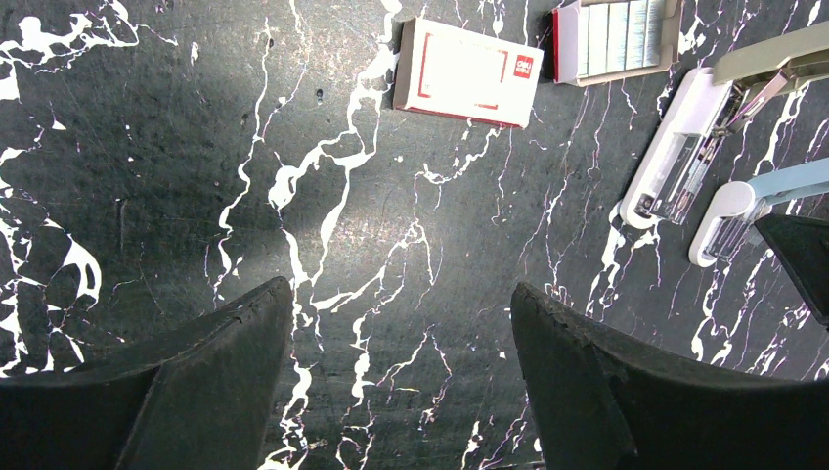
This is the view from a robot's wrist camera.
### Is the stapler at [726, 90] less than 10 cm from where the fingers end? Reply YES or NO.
NO

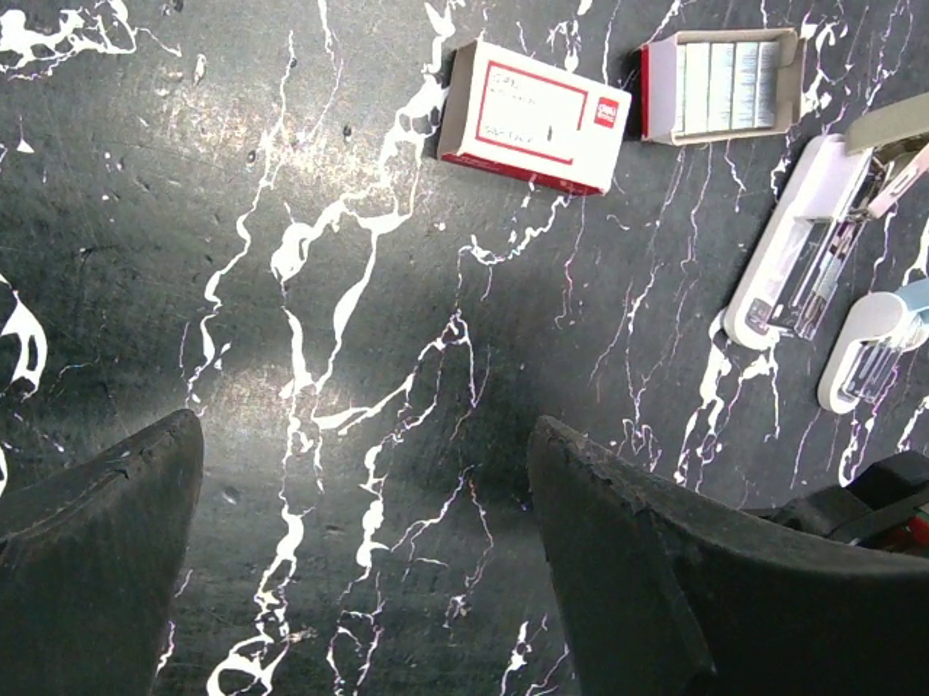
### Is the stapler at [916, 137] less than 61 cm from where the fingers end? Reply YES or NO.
YES

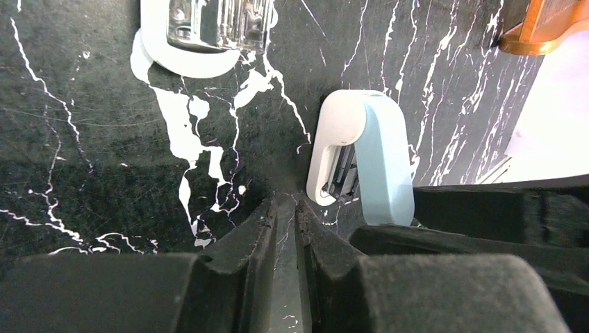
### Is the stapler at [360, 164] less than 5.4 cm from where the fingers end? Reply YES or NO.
YES

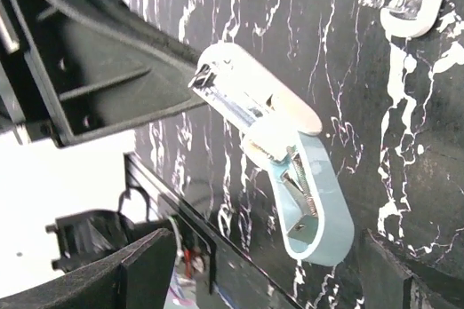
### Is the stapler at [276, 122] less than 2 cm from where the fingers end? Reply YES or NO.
NO

